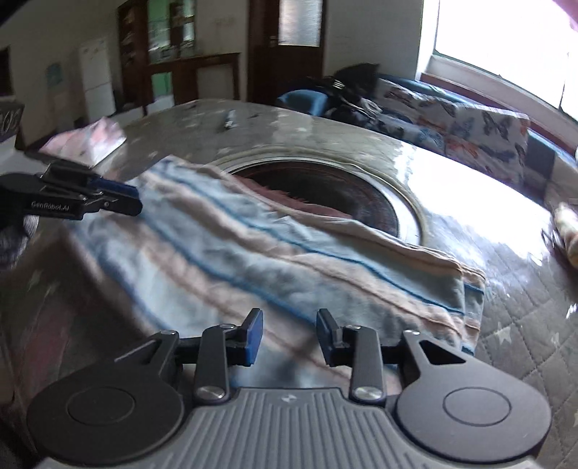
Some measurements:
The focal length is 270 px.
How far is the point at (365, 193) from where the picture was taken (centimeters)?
33 centimeters
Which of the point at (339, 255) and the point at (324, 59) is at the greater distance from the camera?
the point at (324, 59)
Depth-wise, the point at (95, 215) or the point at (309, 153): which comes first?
the point at (95, 215)
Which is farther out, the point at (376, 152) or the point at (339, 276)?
the point at (376, 152)
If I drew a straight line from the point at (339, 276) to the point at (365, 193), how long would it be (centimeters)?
17 centimeters
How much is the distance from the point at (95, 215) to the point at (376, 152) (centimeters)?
43 centimeters
